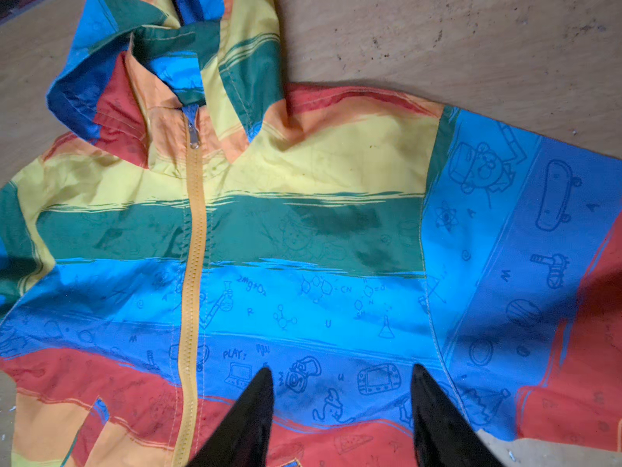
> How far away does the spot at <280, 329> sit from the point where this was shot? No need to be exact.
about 0.21 metres
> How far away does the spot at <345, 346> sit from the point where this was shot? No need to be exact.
about 0.19 metres
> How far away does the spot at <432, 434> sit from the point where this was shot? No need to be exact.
about 0.07 metres
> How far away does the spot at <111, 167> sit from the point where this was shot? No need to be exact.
about 0.29 metres
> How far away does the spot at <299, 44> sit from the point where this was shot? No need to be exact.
about 0.22 metres
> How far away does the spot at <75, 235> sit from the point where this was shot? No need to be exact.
about 0.30 metres
